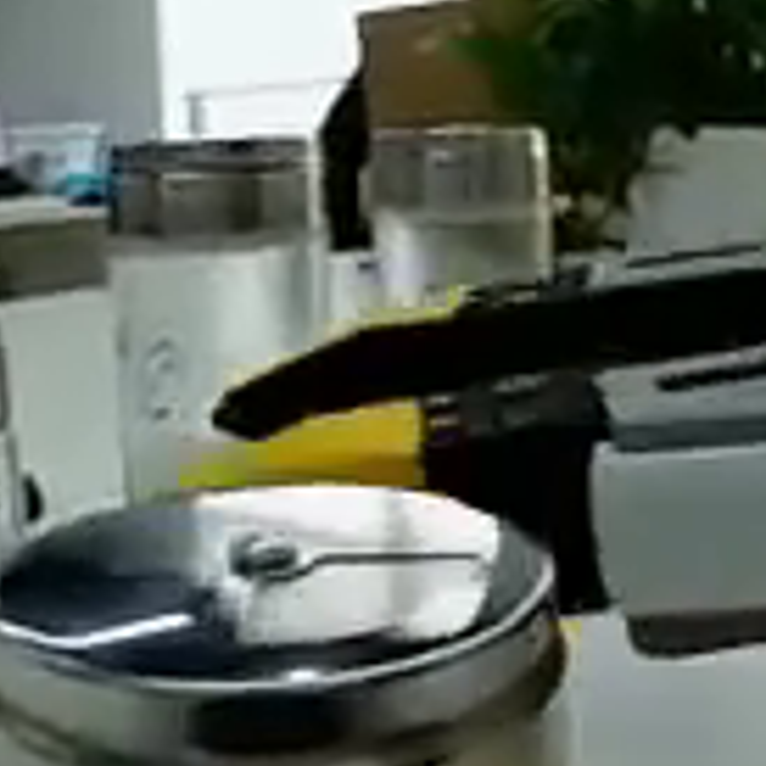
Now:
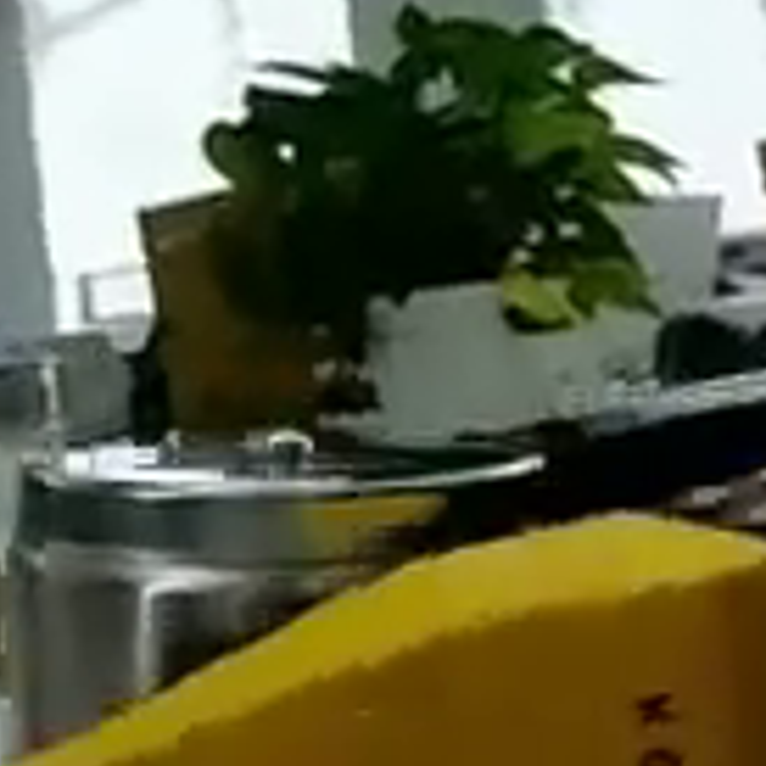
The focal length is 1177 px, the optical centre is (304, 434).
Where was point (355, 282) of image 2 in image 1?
[645, 110]
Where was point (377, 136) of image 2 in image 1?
out of view
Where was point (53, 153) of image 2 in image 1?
out of view
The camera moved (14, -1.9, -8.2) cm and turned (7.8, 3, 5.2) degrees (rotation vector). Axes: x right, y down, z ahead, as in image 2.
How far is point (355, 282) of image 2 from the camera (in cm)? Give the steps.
Match in image 1: (645, 110)
Lens distortion: too large to triangulate
Depth ≈ 93.1 cm
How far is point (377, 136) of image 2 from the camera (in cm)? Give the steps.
Match in image 1: out of view, so can't triangulate
Depth ≈ 90.7 cm
